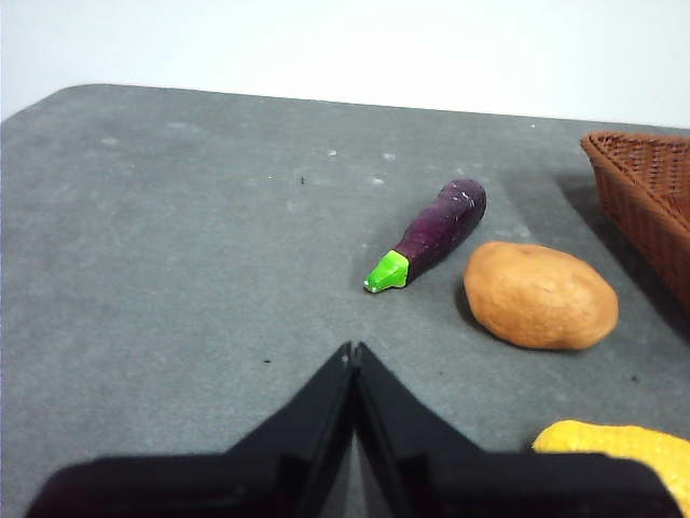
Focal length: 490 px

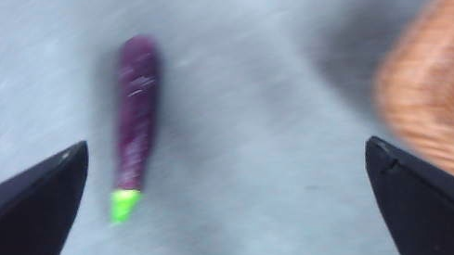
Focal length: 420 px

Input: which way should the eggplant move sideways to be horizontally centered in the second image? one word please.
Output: Right
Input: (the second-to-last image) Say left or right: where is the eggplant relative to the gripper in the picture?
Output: Right
